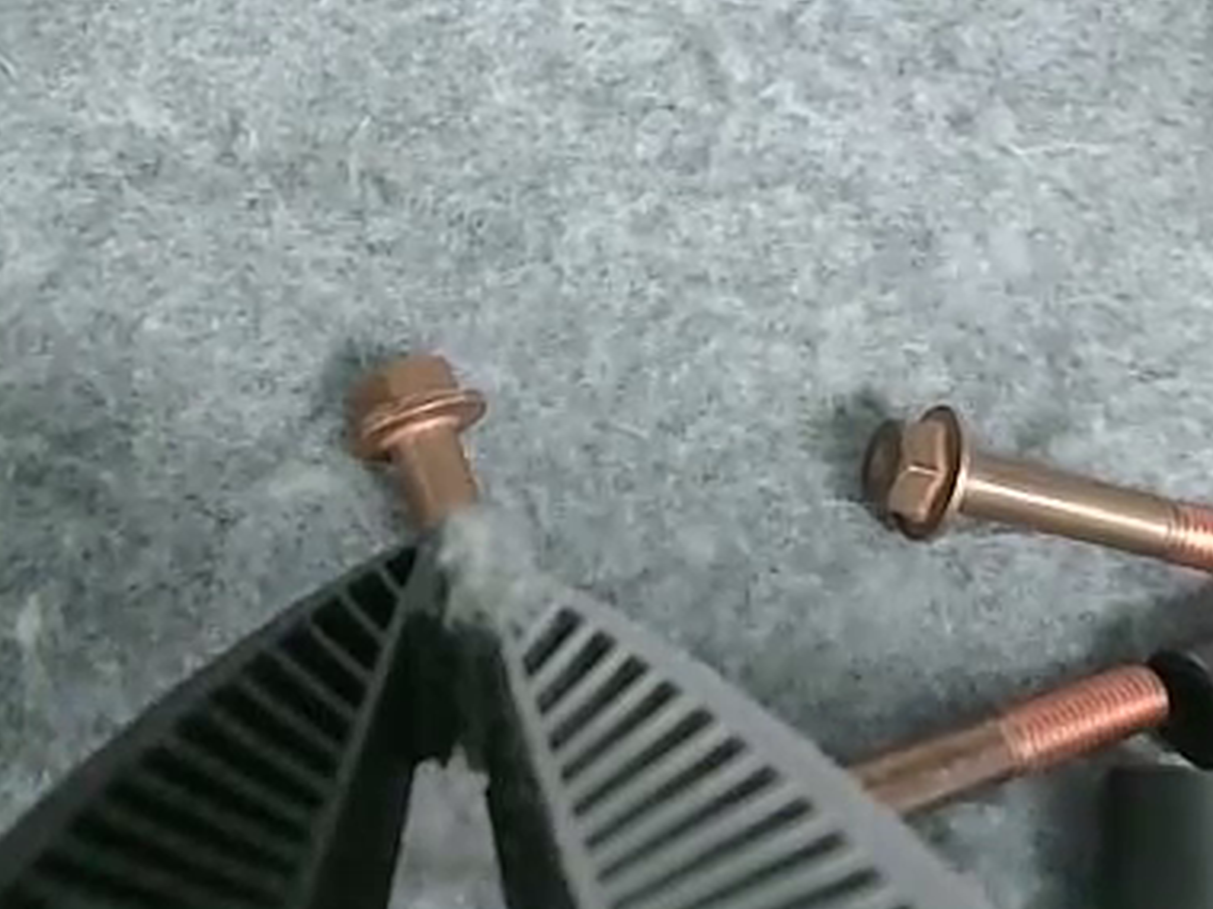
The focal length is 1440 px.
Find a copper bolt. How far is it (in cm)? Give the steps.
Position in the image: (417, 414)
Opposite edges: (371, 371), (478, 494)
Apparent size = sqrt((478 - 371)^2 + (494 - 371)^2) = 163 px
Real size: about 2.3 cm
Distance = focal length * real size / apparent size = 1440 * 2.3 / 163 = 20.3 cm
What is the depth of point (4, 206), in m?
0.212
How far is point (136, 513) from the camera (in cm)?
19.6
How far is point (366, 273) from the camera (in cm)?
21.8
